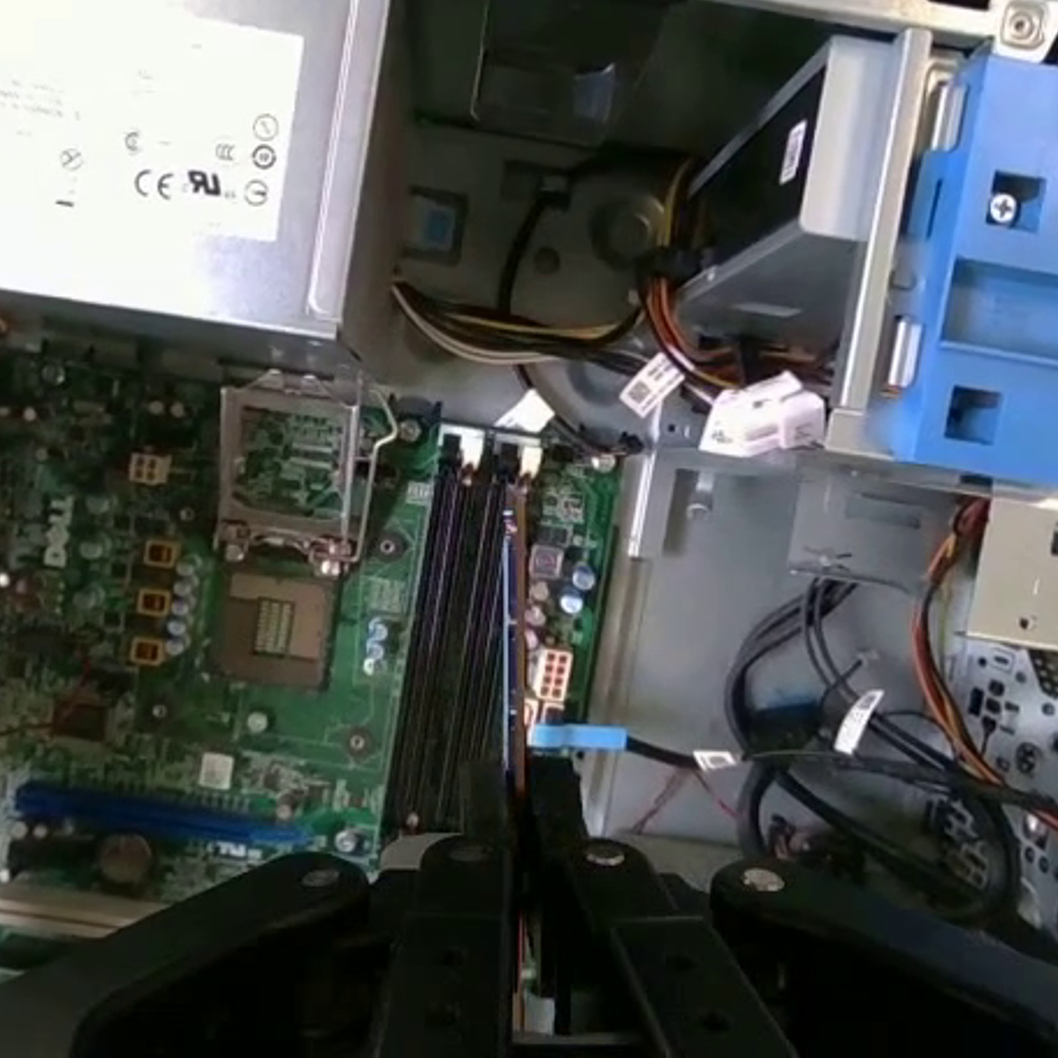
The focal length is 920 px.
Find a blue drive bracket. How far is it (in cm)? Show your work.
Position in the image: (1022, 249)
Edge pixels: (977, 474), (1057, 67)
Apparent span = √((1057 - 977)² + (474 - 67)²) = 415 px
Actual span ≈ 8.2 cm
Depth = focal length · actual span / apparent span = 920 · 8.2 / 415 = 18.2 cm
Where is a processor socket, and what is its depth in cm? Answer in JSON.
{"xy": [267, 634], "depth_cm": 34.1}
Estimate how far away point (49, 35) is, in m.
0.188
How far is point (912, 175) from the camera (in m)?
0.189
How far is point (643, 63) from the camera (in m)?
0.191
